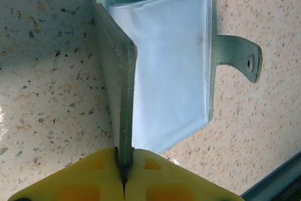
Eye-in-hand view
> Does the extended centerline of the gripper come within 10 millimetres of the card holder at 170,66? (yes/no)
No.
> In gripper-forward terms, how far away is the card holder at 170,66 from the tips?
Still 8.3 centimetres.
